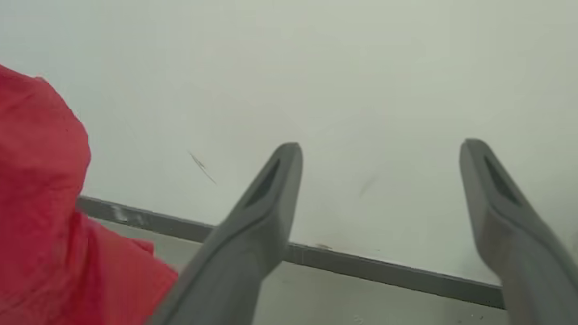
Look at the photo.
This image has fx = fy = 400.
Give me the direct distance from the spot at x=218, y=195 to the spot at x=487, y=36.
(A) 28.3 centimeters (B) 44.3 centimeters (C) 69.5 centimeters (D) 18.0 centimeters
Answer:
(B)
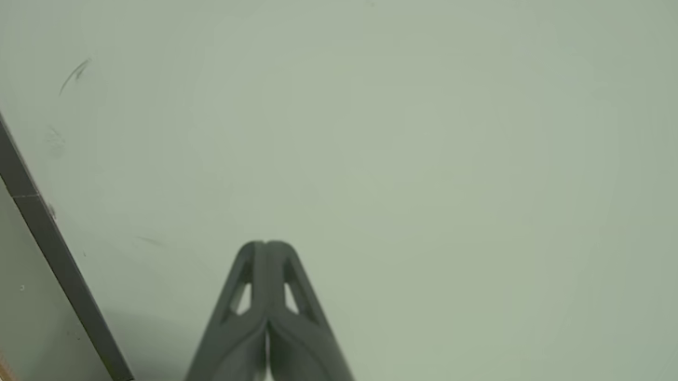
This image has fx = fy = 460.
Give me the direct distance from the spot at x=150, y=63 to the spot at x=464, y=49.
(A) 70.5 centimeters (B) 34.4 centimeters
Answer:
(B)
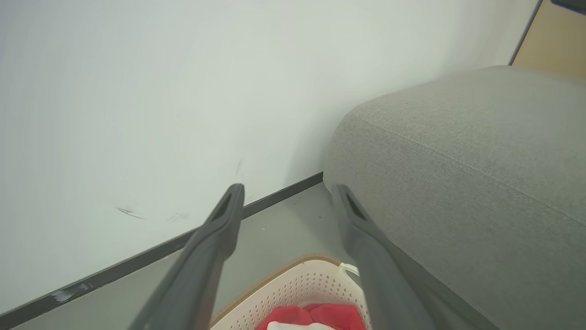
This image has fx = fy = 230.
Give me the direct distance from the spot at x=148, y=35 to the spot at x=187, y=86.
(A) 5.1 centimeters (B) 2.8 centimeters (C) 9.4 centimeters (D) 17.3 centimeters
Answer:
(C)
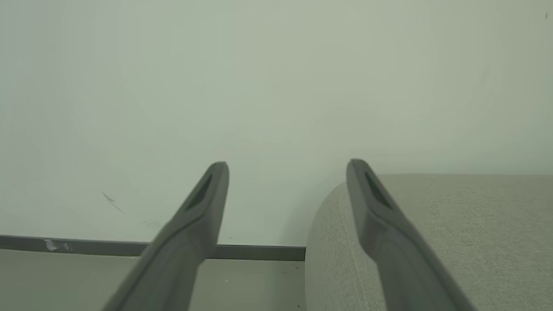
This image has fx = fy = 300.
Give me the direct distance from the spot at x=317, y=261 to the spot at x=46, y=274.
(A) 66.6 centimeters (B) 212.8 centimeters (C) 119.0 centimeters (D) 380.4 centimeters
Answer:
(A)
